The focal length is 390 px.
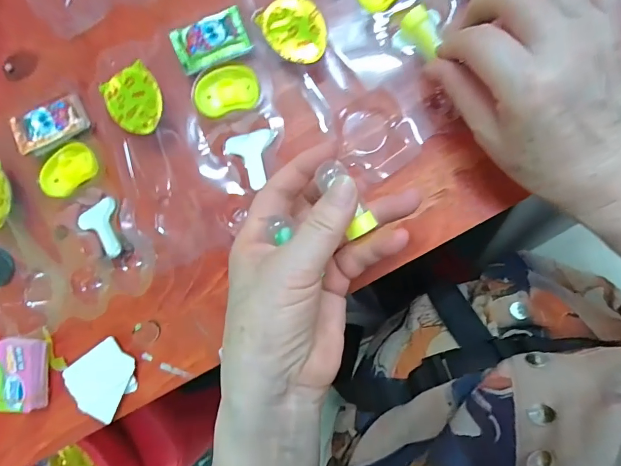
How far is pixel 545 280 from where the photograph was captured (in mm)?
331

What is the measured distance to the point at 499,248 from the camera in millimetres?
432

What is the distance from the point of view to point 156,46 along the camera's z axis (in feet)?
0.977

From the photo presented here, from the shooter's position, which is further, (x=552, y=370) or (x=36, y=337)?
(x=36, y=337)

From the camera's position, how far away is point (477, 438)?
0.195 meters

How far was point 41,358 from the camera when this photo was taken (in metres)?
0.309

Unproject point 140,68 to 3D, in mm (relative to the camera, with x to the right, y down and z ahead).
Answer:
(-125, -120, 289)

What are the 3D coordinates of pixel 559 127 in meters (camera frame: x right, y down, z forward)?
(0.126, -0.053, 0.199)

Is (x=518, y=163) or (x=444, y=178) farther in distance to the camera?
(x=444, y=178)

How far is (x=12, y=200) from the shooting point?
304mm

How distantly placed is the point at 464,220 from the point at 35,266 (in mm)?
319

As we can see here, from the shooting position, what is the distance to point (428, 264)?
60.4cm

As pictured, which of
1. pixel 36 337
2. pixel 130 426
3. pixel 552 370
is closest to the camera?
pixel 552 370

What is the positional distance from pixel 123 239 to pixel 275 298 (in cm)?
16.6

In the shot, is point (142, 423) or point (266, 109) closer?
point (266, 109)

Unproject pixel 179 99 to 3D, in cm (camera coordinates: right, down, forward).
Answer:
(-9.8, -10.0, 29.5)

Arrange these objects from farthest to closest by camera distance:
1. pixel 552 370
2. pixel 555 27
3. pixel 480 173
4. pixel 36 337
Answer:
pixel 36 337
pixel 480 173
pixel 552 370
pixel 555 27

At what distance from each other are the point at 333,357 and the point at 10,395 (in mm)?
264

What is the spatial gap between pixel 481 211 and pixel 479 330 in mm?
90

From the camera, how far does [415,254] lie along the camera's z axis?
0.932 ft

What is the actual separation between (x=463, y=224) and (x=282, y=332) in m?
0.161

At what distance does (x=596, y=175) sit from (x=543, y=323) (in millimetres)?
125

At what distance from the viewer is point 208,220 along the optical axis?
310 mm
